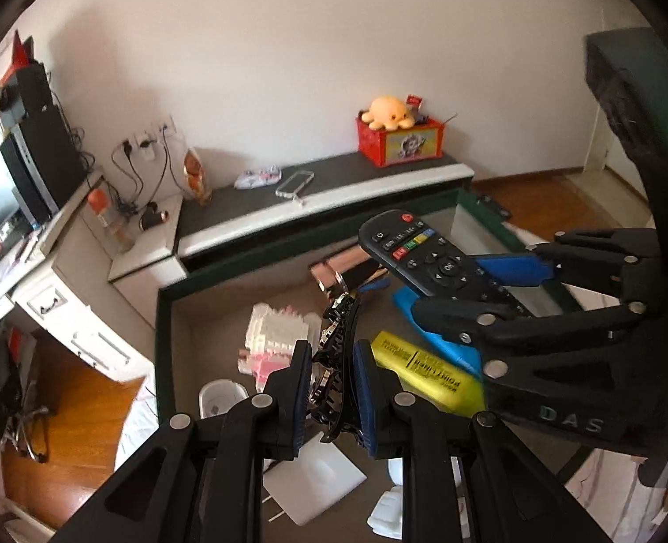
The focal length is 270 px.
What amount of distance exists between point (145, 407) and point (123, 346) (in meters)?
0.833

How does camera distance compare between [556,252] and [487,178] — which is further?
[487,178]

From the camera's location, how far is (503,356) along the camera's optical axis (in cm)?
7.2

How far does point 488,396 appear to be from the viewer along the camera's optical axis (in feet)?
0.207

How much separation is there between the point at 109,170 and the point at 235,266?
1.071 m

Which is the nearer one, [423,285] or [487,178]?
[423,285]

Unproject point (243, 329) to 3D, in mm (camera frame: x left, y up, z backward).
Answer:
(72, -46, -204)

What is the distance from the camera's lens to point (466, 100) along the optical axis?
1089 millimetres

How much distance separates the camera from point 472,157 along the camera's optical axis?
136.7cm

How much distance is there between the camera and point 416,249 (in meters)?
0.140

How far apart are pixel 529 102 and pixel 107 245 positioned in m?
2.372

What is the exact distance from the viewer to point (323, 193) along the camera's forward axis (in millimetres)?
898

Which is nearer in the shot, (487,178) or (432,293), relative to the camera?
(432,293)

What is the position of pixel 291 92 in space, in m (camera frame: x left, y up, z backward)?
(0.158, 0.682, -0.867)

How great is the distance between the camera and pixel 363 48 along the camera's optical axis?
31.77 inches

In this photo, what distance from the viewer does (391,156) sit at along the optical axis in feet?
3.217

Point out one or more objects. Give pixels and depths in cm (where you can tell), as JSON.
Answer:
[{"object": "phone", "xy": [293, 185], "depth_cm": 94.9}, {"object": "white-pink block toy", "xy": [274, 337], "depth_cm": 14.2}, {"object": "green-rimmed storage box", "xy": [163, 341], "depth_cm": 15.5}, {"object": "low black-and-white cabinet", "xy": [318, 196], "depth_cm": 89.1}, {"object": "yellow case", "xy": [424, 372], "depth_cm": 15.7}, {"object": "blue case", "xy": [442, 341]}]

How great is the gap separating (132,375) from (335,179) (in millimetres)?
1152
